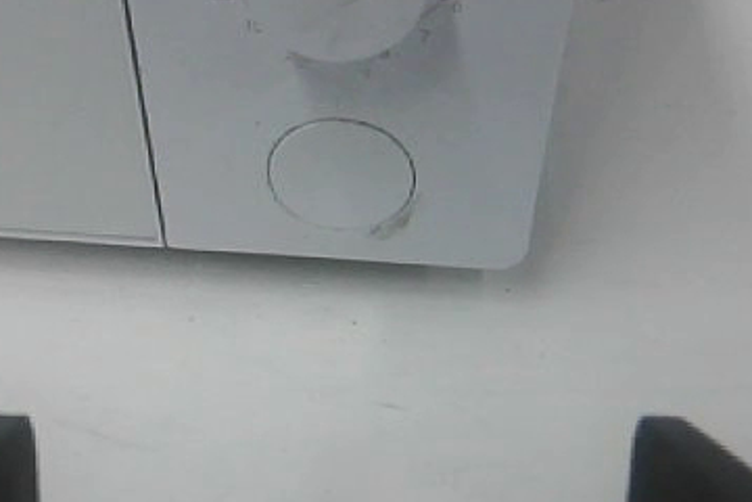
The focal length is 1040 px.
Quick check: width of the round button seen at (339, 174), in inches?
approx. 1.4 inches
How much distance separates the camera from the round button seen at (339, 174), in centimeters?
approx. 24.9 centimeters
